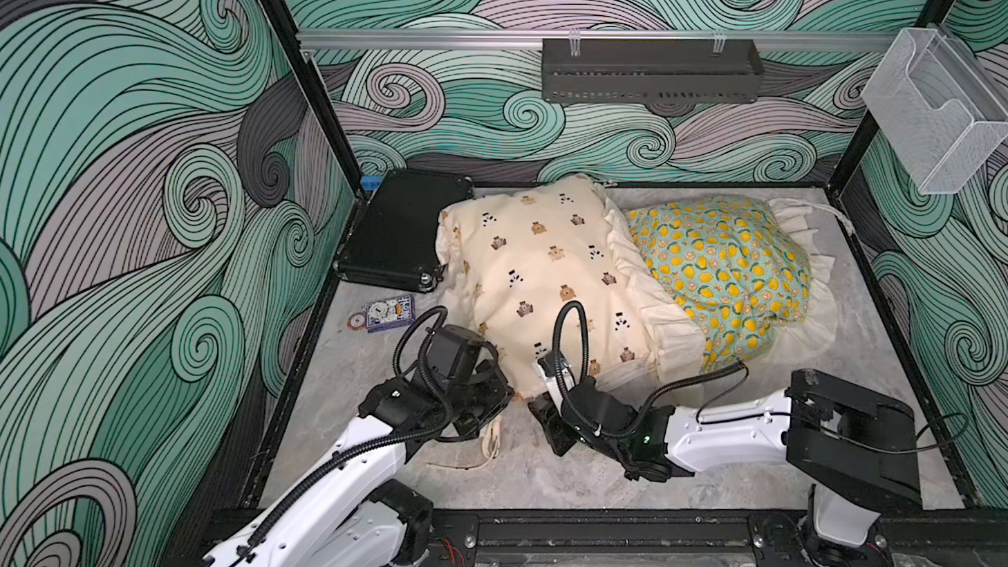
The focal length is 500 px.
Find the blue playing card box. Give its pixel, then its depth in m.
(391, 312), 0.989 m
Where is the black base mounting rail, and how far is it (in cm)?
(514, 541), 76.2 cm
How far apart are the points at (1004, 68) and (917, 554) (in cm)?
75.5
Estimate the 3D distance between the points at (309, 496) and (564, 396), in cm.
27.5
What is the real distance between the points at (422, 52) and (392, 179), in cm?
31.0
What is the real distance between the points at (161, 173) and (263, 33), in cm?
36.1
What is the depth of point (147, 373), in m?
0.667
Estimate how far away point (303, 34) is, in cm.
96.8
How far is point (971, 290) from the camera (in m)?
0.865
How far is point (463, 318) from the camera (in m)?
0.974
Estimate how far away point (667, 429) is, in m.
0.616
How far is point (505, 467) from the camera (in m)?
0.824
